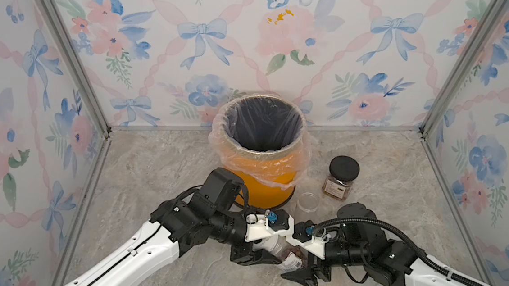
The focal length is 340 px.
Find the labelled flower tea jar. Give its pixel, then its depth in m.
(344, 168), 0.992 m
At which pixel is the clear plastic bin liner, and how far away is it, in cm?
(249, 134), 102.9 cm
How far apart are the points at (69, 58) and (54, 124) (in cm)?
20.4
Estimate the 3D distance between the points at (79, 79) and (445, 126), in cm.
123.5
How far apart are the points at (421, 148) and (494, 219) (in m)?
0.333
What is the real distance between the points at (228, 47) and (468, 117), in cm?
77.5
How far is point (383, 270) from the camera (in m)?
0.594
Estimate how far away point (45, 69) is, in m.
0.921
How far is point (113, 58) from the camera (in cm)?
104.8
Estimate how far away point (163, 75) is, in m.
1.096
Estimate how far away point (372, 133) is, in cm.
122.4
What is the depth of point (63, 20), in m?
0.946
